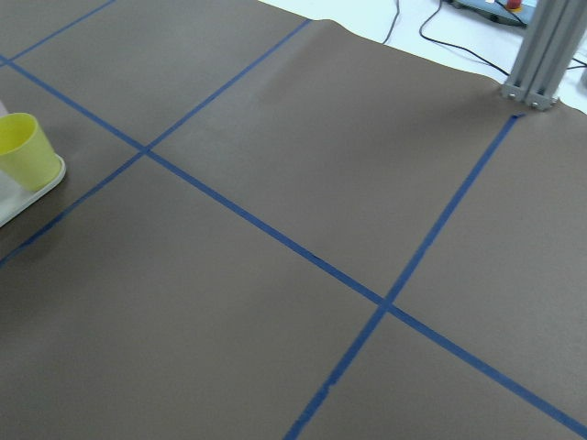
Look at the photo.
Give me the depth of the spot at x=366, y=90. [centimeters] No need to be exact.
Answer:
About 65 centimeters.
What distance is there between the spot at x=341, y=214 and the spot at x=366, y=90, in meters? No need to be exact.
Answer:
About 0.24 meters.
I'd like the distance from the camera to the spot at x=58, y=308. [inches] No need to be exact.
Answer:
About 19 inches.
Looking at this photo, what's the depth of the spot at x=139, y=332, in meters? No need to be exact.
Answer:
About 0.45 meters.
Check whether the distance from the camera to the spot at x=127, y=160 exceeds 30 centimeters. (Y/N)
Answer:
Y.
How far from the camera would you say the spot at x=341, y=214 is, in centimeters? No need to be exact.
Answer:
About 52 centimeters.
